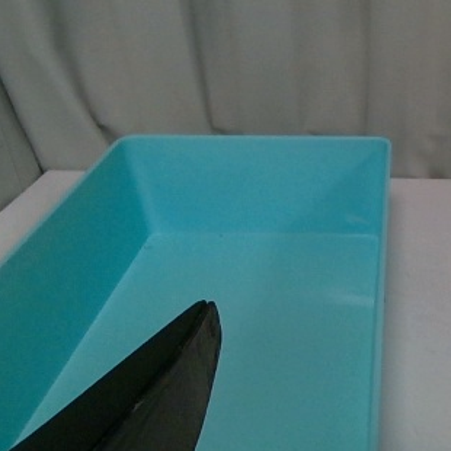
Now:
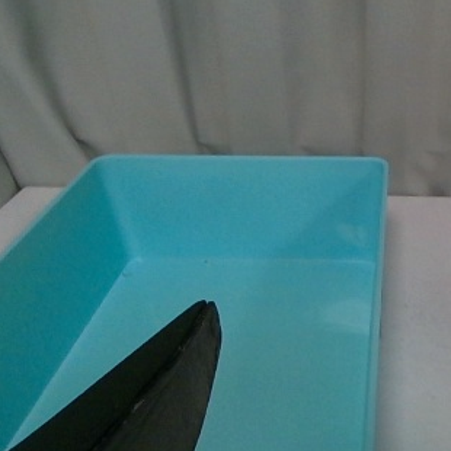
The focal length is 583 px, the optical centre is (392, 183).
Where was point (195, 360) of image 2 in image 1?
on the gripper
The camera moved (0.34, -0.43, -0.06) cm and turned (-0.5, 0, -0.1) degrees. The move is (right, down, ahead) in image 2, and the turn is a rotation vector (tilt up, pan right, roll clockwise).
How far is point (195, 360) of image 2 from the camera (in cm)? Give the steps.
In image 1: it moves with the camera, so can't triangulate
Estimated depth: about 8.9 cm
